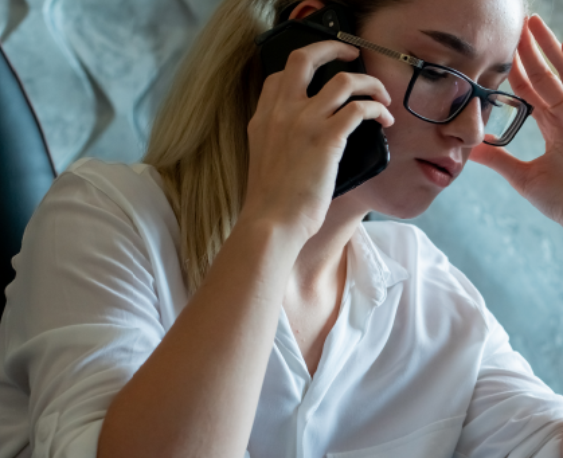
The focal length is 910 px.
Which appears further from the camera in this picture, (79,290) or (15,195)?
(15,195)

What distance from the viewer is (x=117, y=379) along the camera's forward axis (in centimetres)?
75

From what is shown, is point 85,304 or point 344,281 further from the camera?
point 344,281

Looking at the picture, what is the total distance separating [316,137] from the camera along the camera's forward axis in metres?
0.84

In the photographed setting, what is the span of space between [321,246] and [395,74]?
0.23 m

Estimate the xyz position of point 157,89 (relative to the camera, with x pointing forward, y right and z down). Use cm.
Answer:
(148, -20, -23)

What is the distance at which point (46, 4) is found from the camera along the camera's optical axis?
1.42 meters

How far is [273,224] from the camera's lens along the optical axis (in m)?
0.78

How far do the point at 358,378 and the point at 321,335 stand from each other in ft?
0.21

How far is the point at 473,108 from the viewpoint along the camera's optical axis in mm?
977

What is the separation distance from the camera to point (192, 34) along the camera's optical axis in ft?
4.94

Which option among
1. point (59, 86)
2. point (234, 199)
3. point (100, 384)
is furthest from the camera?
point (59, 86)

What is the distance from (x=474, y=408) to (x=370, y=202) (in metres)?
0.29

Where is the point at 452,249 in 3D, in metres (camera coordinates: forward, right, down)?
(1.43, 0.27, 0.03)

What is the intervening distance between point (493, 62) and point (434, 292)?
12.7 inches

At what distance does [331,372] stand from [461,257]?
0.51 meters

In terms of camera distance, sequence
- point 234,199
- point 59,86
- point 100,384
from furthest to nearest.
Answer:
point 59,86 → point 234,199 → point 100,384

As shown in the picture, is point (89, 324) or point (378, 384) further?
point (378, 384)

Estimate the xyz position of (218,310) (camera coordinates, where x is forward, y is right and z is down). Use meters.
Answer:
(0.73, -0.05, 0.07)

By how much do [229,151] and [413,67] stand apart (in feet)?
0.74

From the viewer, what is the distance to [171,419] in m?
0.68

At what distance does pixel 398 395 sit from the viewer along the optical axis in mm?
1046

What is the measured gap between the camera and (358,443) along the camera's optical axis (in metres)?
1.00
